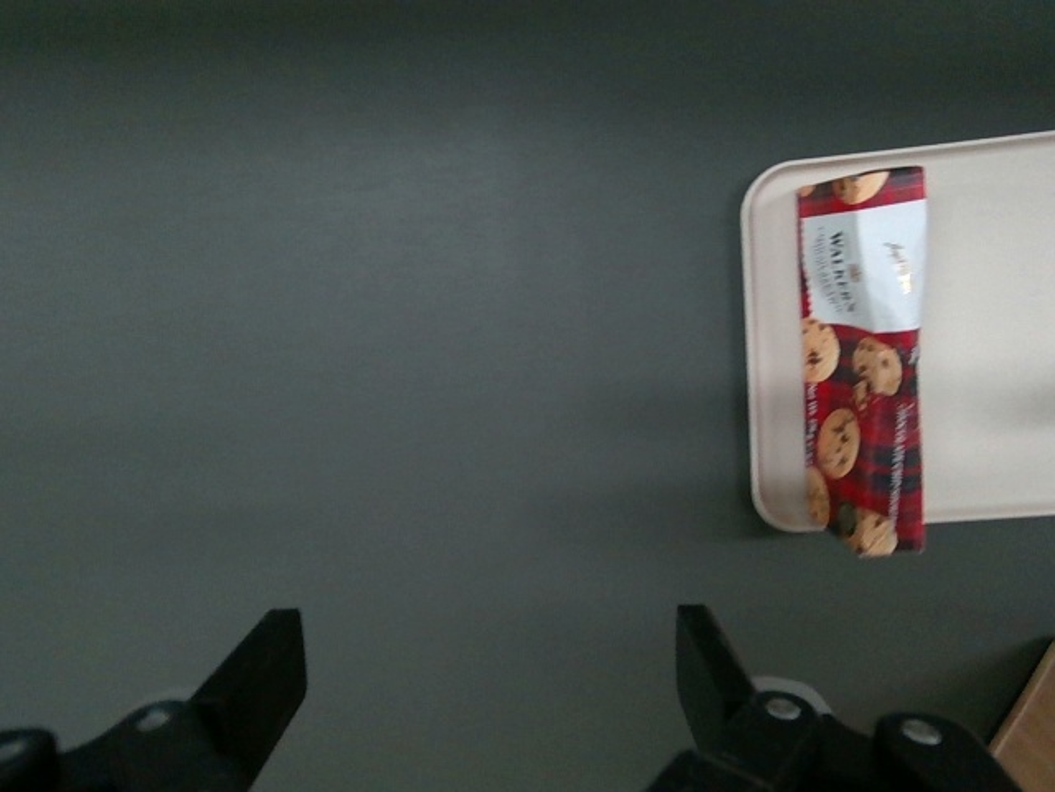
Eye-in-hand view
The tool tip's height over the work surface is 32.0 centimeters.
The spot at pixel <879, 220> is 8.5 centimeters above the work surface.
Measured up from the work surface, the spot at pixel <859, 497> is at 7.1 centimeters.
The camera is 46.9 centimeters above the work surface.
